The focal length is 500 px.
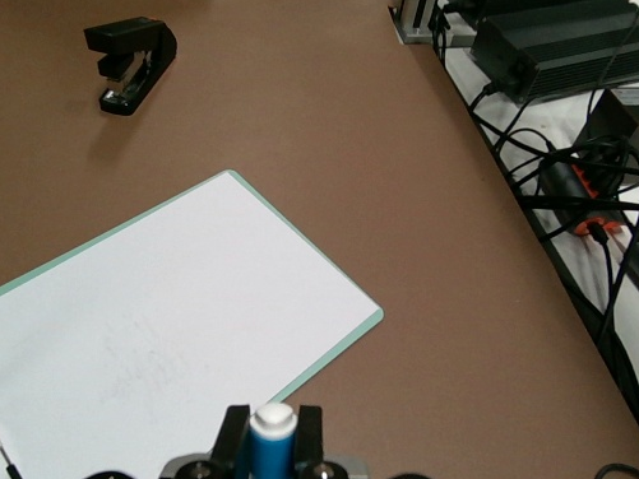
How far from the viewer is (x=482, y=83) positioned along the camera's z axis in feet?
2.165

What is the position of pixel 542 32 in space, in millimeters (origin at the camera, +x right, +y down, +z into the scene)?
(286, -266, 646)

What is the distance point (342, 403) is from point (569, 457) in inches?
6.72

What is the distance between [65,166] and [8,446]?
27.6 cm

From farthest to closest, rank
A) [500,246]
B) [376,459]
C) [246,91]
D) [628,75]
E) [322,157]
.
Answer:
[628,75] → [246,91] → [322,157] → [500,246] → [376,459]

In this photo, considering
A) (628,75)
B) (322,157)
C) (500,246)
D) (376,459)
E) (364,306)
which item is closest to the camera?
(376,459)

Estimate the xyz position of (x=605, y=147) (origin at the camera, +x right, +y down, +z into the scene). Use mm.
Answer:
(283, -92, 496)

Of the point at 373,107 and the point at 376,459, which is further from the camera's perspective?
the point at 373,107

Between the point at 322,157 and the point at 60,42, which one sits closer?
the point at 322,157

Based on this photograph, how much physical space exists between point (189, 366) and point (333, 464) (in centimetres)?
27.2

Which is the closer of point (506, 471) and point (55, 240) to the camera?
point (506, 471)

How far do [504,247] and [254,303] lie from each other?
0.808 ft

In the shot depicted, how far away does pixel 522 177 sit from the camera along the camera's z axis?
0.545m

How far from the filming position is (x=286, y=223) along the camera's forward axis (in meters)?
0.470

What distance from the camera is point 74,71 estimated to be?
585 mm

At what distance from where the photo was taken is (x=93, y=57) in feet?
1.990

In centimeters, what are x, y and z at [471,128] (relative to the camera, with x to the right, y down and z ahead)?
(17.9, -13.1, 59.1)

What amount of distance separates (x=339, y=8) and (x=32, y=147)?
0.471 meters

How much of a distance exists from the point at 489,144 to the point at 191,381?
42.7cm

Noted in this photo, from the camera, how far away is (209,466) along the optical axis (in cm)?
11.8

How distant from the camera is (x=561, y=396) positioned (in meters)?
0.386

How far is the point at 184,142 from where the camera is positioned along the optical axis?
20.77 inches

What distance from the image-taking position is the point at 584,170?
0.506 m
